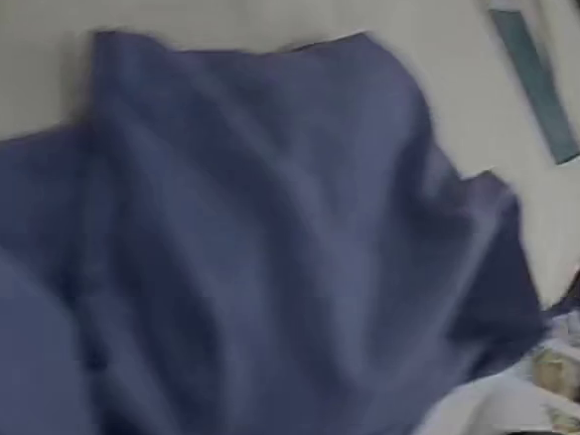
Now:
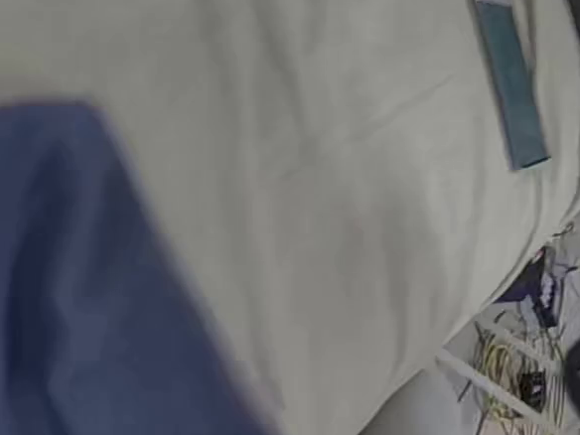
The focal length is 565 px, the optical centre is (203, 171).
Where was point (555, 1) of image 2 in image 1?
[562, 0]
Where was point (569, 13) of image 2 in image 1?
[577, 9]
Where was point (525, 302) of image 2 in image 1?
[574, 313]
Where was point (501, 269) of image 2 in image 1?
[560, 272]
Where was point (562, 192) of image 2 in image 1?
out of view
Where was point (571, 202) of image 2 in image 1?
out of view
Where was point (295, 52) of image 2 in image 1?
hidden
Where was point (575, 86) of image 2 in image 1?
out of view
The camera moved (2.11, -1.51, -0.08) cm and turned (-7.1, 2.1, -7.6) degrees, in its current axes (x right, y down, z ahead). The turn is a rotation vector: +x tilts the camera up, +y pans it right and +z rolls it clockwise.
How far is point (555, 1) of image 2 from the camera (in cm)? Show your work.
In image 1: (562, 0)
Lens distortion: too large to triangulate
Depth ~ 50.2 cm
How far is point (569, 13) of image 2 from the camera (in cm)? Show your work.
In image 1: (577, 9)
Lens distortion: too large to triangulate
Depth ~ 51.9 cm
